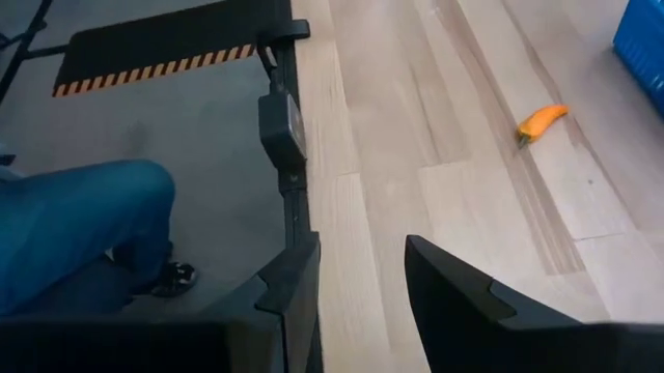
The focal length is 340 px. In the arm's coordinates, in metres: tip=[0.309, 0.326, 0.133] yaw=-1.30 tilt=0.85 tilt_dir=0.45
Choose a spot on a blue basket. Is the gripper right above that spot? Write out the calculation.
Blue basket: pixel (639, 35)
Where the gripper would land: (390, 306)
Error right in the picture ≈ 0.219 m
Error up in the picture ≈ 0.207 m
Picture right, in the arm's axes = (cos(yaw), sin(yaw)) = (cos(-1.30), sin(-1.30)) = (0.267, -0.964)
Picture up, in the arm's axes = (-sin(yaw), cos(yaw)) = (0.964, 0.267)
Move = error right × picture right + error up × picture up = 0.219 × (0.267, -0.964) + 0.207 × (0.964, 0.267) = (0.258, -0.156) m
New position = tip + move = (0.309, 0.326) + (0.258, -0.156) = (0.567, 0.170) m
Length of the move = √(0.258² + (-0.156)²) = 0.301 m
Lined up (within 0.02 m)? 0.301 ≥ 0.02, so no
